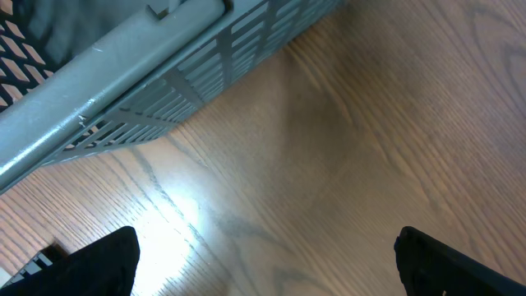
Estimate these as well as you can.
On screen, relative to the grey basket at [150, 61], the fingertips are lower.
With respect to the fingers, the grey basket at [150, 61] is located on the left.
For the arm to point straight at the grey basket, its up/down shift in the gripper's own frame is 2.4 inches up.
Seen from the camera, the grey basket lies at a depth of 3.2 inches.
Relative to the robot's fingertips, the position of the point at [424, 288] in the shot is lower.
